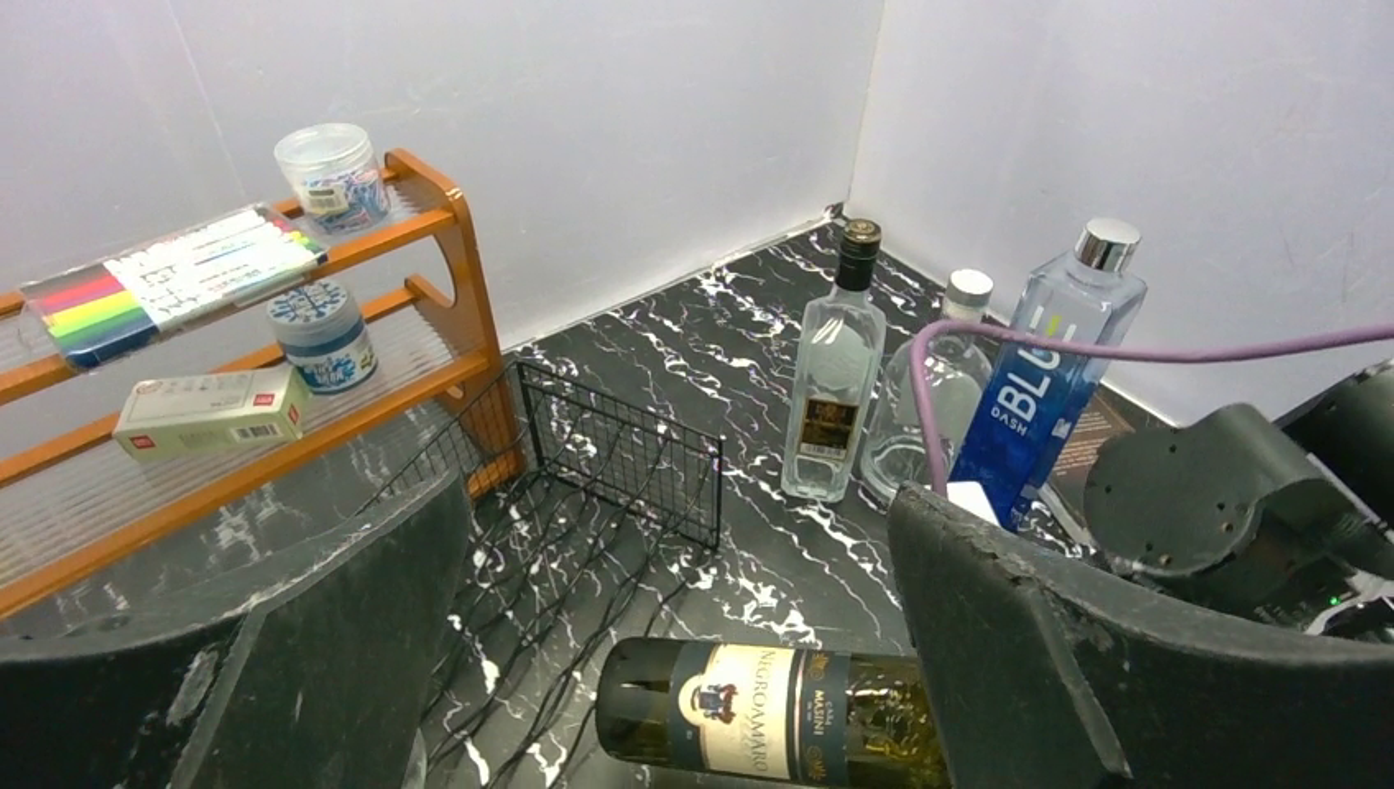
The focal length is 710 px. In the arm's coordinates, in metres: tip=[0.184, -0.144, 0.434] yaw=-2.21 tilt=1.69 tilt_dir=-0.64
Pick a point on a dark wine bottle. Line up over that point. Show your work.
Dark wine bottle: at (801, 715)
Where the gripper would land: below the picture
Gap right in the picture ≈ 0.073 m
Gap up in the picture ≈ 0.067 m
Picture right, in the arm's axes = (cos(yaw), sin(yaw)) = (cos(-2.21), sin(-2.21)) = (-0.597, -0.803)
Picture up, in the arm's axes = (-sin(yaw), cos(yaw)) = (0.803, -0.597)
Move = gap right × picture right + gap up × picture up = 0.073 × (-0.597, -0.803) + 0.067 × (0.803, -0.597) = (0.010, -0.099) m
Goal = tip + move = (0.184, -0.144) + (0.010, -0.099) = (0.194, -0.243) m
Length of the move = √(0.010² + (-0.099)²) = 0.100 m
Lined up before the move (within 0.02 m)? 0.100 ≥ 0.02, so no
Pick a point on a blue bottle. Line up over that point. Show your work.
Blue bottle: at (1082, 296)
Where the gripper would land: below the picture
Gap right in the picture ≈ 0.267 m
Gap up in the picture ≈ 0.287 m
Picture right, in the arm's axes = (cos(yaw), sin(yaw)) = (cos(-2.21), sin(-2.21)) = (-0.597, -0.803)
Picture up, in the arm's axes = (-sin(yaw), cos(yaw)) = (0.803, -0.597)
Move = gap right × picture right + gap up × picture up = 0.267 × (-0.597, -0.803) + 0.287 × (0.803, -0.597) = (0.071, -0.386) m
Goal = tip + move = (0.184, -0.144) + (0.071, -0.386) = (0.255, -0.530) m
Length of the move = √(0.071² + (-0.386)²) = 0.392 m
Lined up before the move (within 0.02 m)? 0.392 ≥ 0.02, so no
